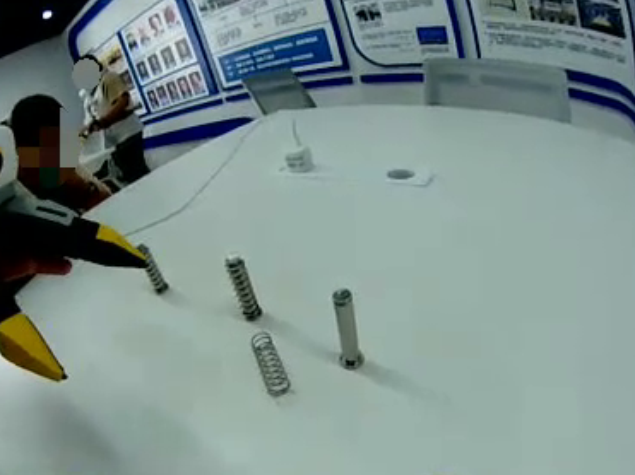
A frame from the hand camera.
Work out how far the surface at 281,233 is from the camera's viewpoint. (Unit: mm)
About 420 millimeters
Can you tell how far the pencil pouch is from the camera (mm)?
No pencil pouch in this image
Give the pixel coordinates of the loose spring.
271,364
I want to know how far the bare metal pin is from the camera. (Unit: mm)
About 214 millimeters
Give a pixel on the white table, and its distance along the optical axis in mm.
524,234, 341 millimeters
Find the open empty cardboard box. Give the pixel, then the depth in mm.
Not in view
